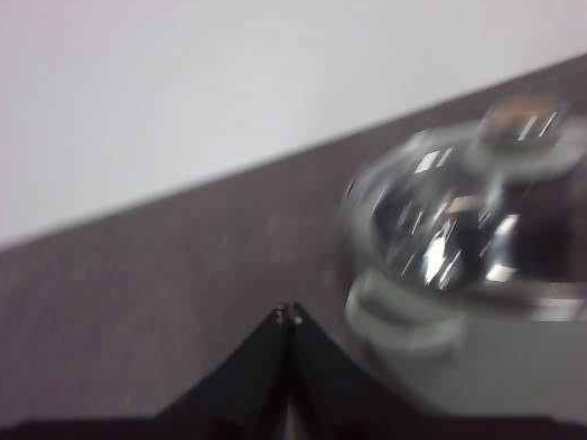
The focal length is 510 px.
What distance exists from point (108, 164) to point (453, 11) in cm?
58.6

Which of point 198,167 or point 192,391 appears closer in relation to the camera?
point 192,391

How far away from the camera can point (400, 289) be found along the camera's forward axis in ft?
0.991

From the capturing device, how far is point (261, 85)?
776 millimetres

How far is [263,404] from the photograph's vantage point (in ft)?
0.296

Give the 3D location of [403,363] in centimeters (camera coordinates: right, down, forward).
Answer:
(7.1, 9.3, 33.2)

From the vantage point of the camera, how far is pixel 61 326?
569 millimetres

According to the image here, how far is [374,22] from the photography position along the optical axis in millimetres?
781

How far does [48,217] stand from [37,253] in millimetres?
71

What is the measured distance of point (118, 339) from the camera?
527mm

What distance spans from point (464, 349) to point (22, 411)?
0.403m

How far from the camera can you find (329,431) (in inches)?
3.01

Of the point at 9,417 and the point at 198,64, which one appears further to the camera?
the point at 198,64

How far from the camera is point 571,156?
30.9 centimetres

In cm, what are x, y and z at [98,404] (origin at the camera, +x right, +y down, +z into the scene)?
(-17.5, 16.6, 45.7)

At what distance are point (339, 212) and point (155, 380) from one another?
29.9 cm

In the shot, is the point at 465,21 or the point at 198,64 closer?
the point at 198,64

